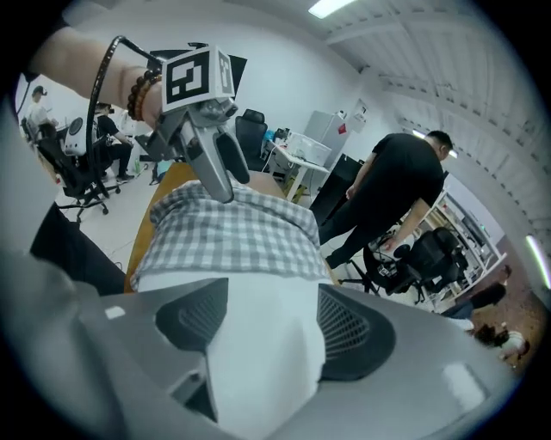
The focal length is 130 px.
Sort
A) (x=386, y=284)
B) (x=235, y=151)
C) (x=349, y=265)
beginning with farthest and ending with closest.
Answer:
(x=349, y=265) > (x=386, y=284) > (x=235, y=151)

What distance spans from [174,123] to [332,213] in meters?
1.756

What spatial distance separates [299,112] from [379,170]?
67.76 inches

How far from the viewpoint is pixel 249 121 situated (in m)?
1.527

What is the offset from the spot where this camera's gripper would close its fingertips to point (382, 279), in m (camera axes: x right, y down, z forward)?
(0.900, 0.481, 0.764)

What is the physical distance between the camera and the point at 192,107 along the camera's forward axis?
0.105m

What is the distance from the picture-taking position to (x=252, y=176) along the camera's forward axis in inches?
28.90

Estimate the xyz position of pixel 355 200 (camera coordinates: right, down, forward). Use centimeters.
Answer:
(57.9, -11.6, 87.7)

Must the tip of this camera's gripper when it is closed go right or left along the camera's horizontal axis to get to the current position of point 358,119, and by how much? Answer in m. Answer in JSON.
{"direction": "right", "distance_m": 1.537}

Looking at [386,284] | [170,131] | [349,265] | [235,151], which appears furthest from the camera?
[349,265]

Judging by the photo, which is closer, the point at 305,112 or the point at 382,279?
the point at 382,279

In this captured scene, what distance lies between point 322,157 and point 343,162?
26.8cm

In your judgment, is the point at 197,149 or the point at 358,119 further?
the point at 358,119

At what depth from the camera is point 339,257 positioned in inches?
43.21

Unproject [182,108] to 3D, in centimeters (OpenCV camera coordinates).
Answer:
(-10.2, -11.8, 10.1)

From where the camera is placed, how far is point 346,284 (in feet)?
3.964

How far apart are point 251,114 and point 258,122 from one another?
14.2 cm

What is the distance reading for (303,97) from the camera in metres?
1.588

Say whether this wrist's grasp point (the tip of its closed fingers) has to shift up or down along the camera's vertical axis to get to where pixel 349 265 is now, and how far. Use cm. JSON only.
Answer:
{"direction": "down", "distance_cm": 54.3}

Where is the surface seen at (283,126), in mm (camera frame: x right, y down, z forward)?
(111, -1421, 1848)

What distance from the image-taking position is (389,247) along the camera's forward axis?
2.958 feet

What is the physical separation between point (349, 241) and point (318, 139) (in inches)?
61.23

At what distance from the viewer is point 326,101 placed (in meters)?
1.674

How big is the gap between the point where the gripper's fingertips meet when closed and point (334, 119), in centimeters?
216.5

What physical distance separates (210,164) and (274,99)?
2172mm

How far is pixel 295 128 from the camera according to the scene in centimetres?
190.4

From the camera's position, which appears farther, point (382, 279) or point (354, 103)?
point (354, 103)
